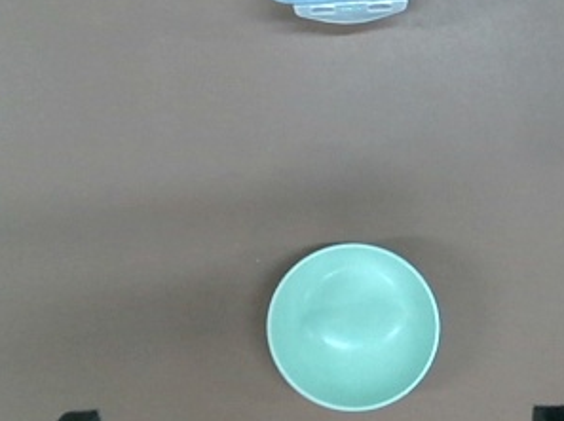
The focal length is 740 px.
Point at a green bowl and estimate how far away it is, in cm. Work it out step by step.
Position in the image: (352, 327)
Endpoints: (268, 327), (439, 327)
Apparent size = 439 - 268 = 171 px
Actual size ~ 13.6 cm
Distance = focal length * actual size / apparent size = 740 * 13.6 / 171 = 58.9 cm
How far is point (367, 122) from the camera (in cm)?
60.2
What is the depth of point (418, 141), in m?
0.602
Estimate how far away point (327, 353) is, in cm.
60.5
